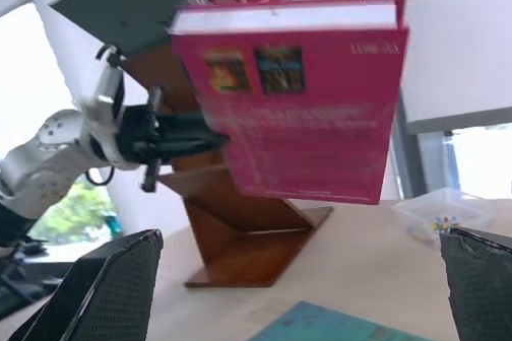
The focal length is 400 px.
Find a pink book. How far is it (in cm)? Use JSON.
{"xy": [297, 78], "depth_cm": 31.9}
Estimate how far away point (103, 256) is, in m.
0.077
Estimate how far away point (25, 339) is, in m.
0.061
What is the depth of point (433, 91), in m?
0.841
